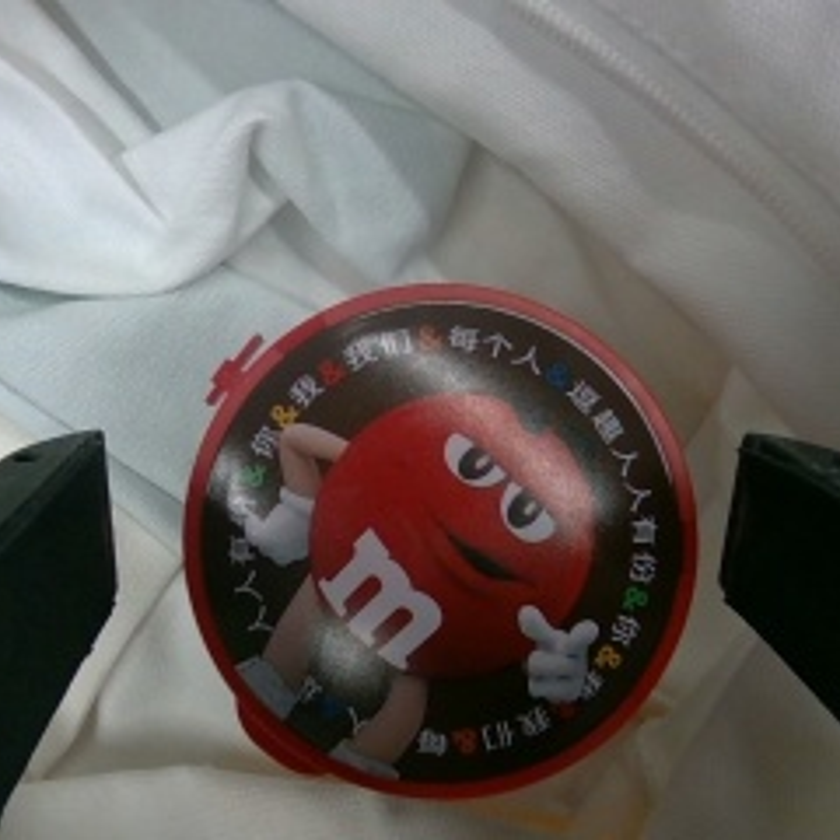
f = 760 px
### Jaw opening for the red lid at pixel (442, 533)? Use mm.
around 62 mm

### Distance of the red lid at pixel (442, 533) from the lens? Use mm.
around 90 mm

